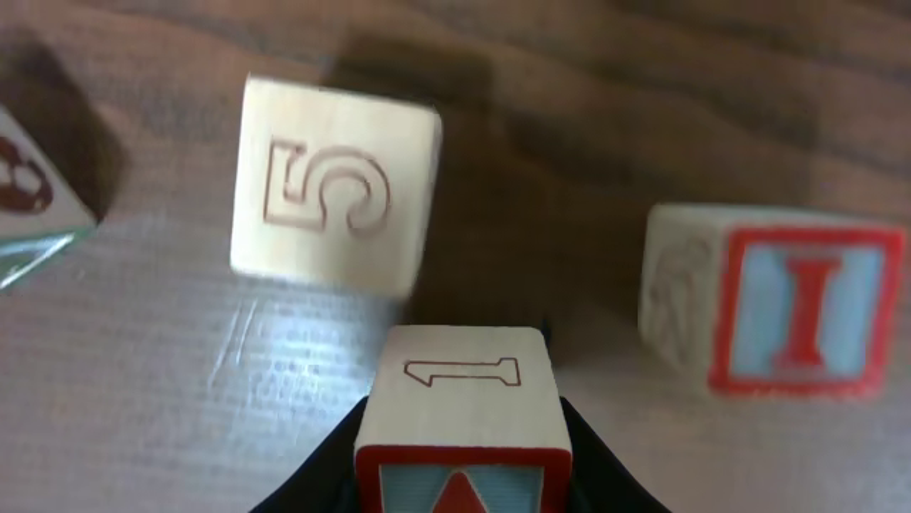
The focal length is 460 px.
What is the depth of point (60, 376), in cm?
10.9
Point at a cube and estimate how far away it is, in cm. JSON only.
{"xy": [770, 280], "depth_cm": 7.4}
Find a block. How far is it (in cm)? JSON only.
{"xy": [339, 148], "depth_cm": 6.9}
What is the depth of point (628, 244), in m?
0.104
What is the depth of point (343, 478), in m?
0.064
